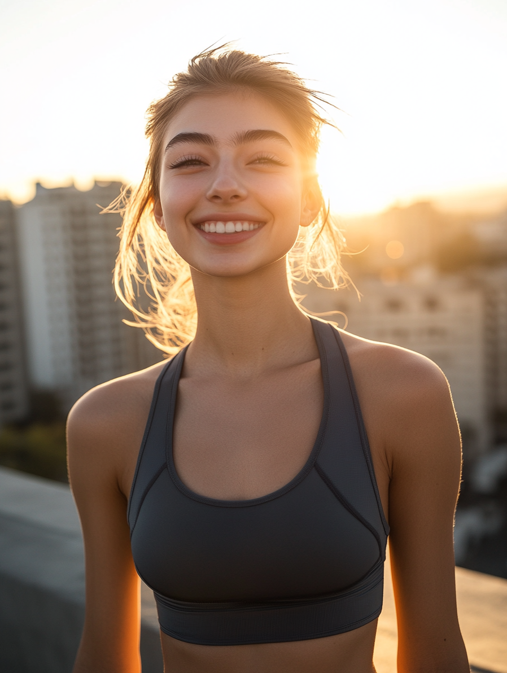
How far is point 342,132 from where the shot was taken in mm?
1406

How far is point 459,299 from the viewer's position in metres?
34.1

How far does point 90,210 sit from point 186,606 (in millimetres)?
38974

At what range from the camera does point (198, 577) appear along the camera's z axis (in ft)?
3.53

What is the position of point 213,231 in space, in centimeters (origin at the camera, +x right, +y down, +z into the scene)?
(-8, -21, 117)

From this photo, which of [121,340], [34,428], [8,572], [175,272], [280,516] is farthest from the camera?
[121,340]

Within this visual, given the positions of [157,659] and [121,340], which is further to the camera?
[121,340]

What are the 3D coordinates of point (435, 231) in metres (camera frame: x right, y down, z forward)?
(14.65, -8.43, 47.14)

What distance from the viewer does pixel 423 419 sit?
1109 mm

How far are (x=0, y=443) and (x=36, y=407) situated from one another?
292 inches

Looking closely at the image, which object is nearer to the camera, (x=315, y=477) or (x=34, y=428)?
(x=315, y=477)

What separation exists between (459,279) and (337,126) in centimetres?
3847

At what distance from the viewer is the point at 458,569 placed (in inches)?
77.1

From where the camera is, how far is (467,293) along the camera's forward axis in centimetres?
3418

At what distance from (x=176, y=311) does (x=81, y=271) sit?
38.4m

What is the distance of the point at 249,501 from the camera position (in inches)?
42.2

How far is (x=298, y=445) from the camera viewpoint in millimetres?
1144

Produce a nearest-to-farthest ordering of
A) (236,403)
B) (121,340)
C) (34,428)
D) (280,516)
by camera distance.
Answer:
(280,516)
(236,403)
(34,428)
(121,340)

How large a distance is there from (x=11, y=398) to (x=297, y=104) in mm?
36886

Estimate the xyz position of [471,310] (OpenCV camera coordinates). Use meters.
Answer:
(12.67, -1.53, 34.09)

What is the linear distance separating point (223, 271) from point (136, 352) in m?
40.1

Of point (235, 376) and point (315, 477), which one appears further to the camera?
point (235, 376)

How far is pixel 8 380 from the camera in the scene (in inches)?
1358
